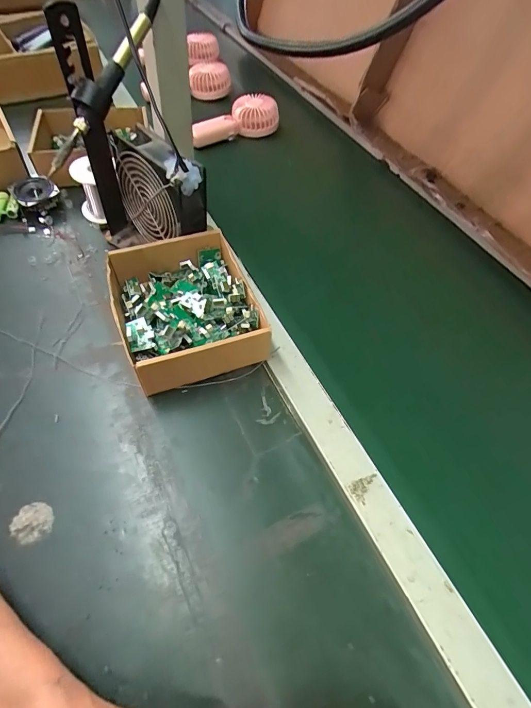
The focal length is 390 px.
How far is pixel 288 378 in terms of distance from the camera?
0.409m

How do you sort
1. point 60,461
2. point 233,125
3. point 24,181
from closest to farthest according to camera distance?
point 60,461 → point 24,181 → point 233,125

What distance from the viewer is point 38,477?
340mm

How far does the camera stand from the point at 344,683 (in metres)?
0.273

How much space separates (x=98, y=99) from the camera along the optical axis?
15.07 inches

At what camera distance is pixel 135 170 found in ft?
1.444

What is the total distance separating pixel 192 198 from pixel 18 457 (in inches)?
12.33

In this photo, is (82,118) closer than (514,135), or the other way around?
(82,118)

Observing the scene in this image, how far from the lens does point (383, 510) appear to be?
0.342 m

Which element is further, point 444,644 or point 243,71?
point 243,71

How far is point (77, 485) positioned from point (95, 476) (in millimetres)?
16

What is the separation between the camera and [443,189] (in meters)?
0.620

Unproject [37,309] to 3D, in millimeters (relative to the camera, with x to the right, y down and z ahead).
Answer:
(-268, -52, 457)

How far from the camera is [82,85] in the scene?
14.54 inches

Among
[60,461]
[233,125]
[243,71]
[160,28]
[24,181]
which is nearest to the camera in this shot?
[60,461]

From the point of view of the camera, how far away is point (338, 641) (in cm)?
28.7

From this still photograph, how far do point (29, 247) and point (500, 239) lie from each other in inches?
25.21

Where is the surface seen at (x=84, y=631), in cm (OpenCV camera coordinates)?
(-12.9, 19.8, 27.7)

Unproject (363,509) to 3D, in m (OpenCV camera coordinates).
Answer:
(0.086, 0.138, 0.343)

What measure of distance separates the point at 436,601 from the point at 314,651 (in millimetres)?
103

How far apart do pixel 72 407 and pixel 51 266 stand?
8.52 inches

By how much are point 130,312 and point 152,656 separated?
30.2cm

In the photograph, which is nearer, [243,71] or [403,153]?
[403,153]
